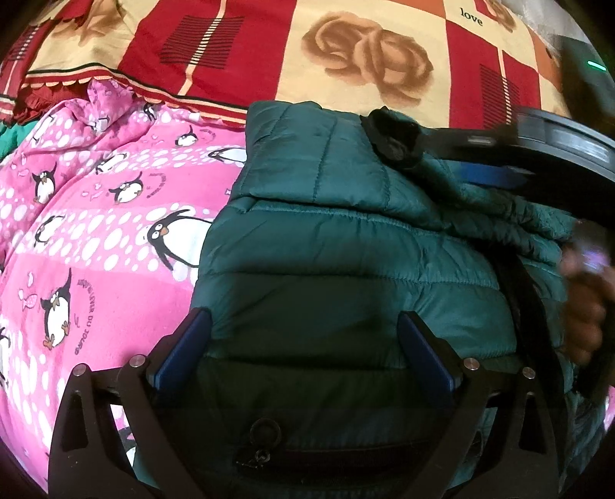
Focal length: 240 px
Comparing how far point (376, 410) and point (391, 86) are from the camera, the farther is point (391, 86).
Comparing how far point (379, 371) and point (229, 105) are from the camera, the farther is point (229, 105).
Comparing how far point (414, 98) and point (111, 155) are from the camera, the farther is point (414, 98).
Along the camera's viewing axis, point (353, 103) is 29.0 centimeters out.
As the crow flies, point (391, 86) to point (229, 105) is 24.1 centimeters.
The distance from point (379, 371) to point (414, 98) is 36.9 centimeters.
